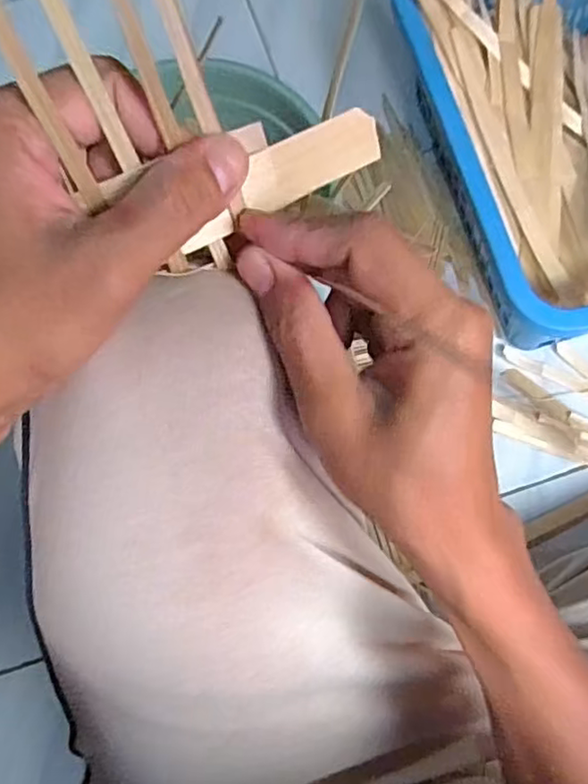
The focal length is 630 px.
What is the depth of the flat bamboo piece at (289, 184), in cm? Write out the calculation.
Endpoints: (180, 248), (380, 147)
Physical size ~ 8.2 cm
Apparent size = sqrt((380 - 180)**2 + (248 - 147)**2) = 224 px
Distance from the camera = focal length * physical size / apparent size = 630 * 8.2 / 224 = 23.1 cm
